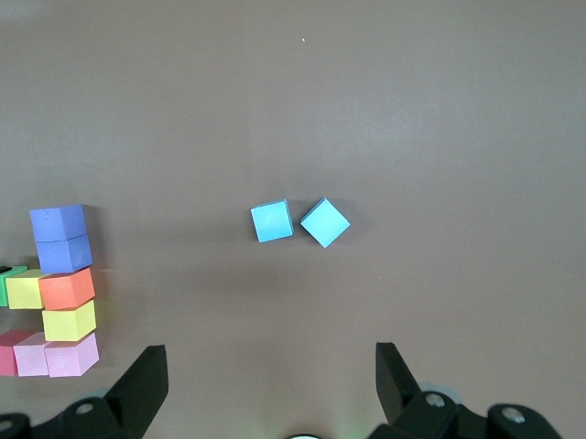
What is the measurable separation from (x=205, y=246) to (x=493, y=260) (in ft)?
1.779

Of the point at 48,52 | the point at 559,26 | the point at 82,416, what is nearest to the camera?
the point at 82,416

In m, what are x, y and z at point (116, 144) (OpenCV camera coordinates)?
(-0.335, -0.144, 0.661)

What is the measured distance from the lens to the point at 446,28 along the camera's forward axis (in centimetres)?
59.6

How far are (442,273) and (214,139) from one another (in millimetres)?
492

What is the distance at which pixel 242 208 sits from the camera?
66.6 centimetres

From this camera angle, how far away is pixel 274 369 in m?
0.712

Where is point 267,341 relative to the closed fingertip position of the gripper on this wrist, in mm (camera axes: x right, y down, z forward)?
(-44, 180, 540)

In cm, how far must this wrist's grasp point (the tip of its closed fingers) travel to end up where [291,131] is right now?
52.4

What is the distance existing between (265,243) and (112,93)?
0.396 metres

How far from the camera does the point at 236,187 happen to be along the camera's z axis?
66.0 centimetres

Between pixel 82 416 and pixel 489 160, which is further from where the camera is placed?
pixel 489 160

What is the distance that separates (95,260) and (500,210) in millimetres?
777

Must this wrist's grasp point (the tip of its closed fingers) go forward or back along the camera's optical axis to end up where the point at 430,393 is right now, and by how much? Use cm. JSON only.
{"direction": "back", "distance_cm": 5.6}

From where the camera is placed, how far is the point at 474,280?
0.661m

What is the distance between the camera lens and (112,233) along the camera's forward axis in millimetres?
689

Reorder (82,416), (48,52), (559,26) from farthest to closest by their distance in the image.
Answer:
(48,52) → (559,26) → (82,416)

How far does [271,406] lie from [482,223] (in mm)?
550

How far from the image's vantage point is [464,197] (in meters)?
0.638

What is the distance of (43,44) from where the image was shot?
64.0cm

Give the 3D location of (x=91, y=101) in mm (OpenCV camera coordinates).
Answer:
(-378, -221, 651)

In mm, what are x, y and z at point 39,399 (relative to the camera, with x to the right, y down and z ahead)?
(-549, 384, 755)

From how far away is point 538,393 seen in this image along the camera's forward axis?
687 millimetres

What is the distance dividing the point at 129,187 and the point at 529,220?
74.5cm

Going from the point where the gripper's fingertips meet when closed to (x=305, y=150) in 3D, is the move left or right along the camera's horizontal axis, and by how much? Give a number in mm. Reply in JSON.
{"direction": "right", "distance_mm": 29}

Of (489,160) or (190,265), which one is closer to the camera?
(489,160)

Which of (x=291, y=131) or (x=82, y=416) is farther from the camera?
(x=291, y=131)
